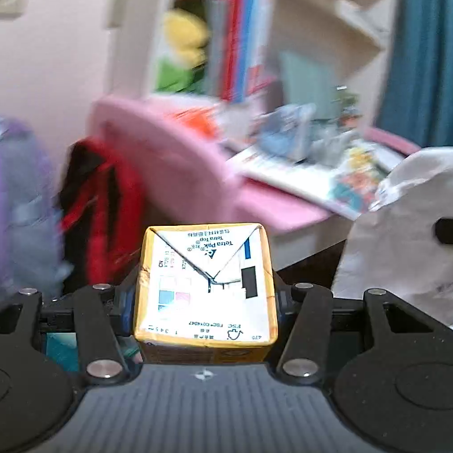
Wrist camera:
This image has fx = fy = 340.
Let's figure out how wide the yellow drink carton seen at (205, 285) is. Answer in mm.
roughly 44 mm

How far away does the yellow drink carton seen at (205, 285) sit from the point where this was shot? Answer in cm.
roughly 10.4 cm

